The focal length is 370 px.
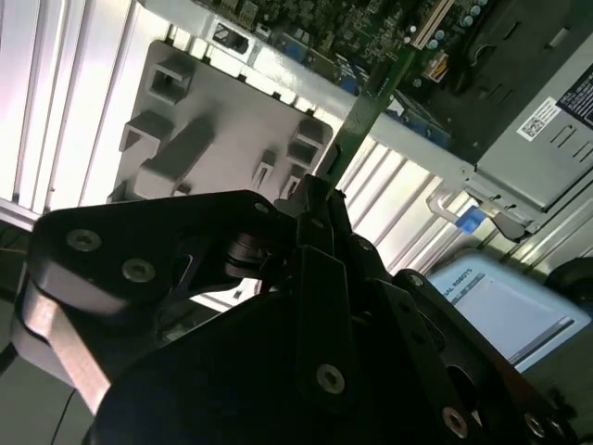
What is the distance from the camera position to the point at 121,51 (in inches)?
14.60

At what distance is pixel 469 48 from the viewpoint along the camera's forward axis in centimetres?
32.0

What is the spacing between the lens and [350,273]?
119 mm

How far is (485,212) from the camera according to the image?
0.27m

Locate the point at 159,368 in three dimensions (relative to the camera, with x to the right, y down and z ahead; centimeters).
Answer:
(-2.3, 2.5, 6.1)

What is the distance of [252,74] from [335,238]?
0.29 m

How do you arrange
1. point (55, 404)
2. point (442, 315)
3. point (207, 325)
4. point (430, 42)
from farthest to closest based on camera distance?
point (55, 404) > point (430, 42) > point (442, 315) > point (207, 325)

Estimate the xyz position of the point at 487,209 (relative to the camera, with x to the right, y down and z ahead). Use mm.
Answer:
(139, -7, 264)

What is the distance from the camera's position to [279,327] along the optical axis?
0.08 meters

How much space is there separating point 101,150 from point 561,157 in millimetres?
448

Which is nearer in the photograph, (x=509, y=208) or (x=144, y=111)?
(x=509, y=208)

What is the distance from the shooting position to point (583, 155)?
9.26 inches

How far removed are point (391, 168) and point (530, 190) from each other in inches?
7.27

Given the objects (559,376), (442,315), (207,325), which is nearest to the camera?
(207,325)

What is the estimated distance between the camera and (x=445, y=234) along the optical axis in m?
0.46

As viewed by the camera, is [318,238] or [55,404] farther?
[55,404]

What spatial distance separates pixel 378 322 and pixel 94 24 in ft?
1.34

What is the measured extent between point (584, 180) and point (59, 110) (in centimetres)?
49.5

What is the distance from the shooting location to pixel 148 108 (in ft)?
1.29

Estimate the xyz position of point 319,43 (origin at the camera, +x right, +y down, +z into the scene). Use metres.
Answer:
(0.023, -0.165, 0.342)

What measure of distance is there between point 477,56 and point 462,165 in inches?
4.99

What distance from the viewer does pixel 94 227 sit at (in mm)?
78

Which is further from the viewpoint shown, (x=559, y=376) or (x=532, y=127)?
(x=559, y=376)
